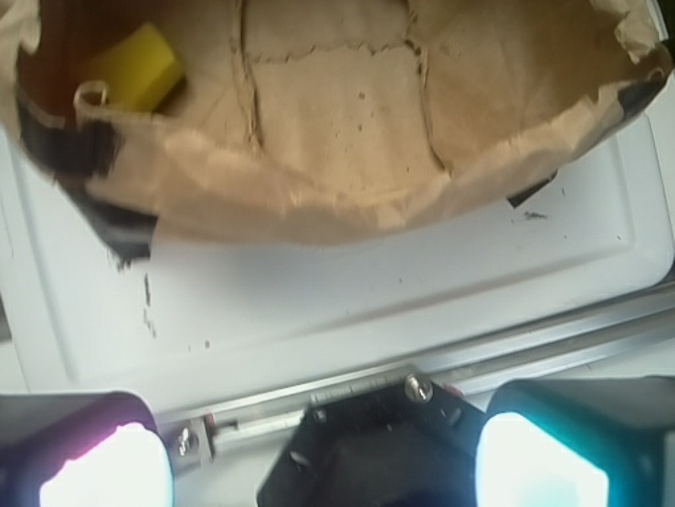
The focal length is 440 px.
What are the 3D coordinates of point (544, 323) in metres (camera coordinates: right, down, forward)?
(0.138, 0.046, 0.293)

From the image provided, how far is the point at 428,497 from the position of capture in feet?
0.65

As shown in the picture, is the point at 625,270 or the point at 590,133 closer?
the point at 590,133

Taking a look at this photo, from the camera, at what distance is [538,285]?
292 mm

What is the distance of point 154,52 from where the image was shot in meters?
0.26

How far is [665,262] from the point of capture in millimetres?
296

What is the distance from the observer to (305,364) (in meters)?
0.28

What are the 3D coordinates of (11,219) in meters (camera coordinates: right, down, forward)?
(-0.217, -0.024, 0.269)

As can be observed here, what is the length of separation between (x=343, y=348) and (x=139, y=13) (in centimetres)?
25.5

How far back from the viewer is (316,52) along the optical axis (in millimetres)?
285

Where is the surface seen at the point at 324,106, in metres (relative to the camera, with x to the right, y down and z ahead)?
(-0.008, -0.095, 0.283)

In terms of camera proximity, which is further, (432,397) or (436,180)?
(432,397)

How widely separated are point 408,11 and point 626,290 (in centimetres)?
23.5

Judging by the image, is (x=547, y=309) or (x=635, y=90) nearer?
(x=635, y=90)

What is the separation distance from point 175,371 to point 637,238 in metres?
0.32

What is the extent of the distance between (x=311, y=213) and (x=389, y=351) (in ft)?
0.55

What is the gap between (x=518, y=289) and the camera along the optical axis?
292 mm

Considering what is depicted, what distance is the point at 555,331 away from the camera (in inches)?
11.45

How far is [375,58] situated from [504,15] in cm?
8.6

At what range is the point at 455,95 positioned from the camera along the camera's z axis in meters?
0.28

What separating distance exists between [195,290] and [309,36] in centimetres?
18.2
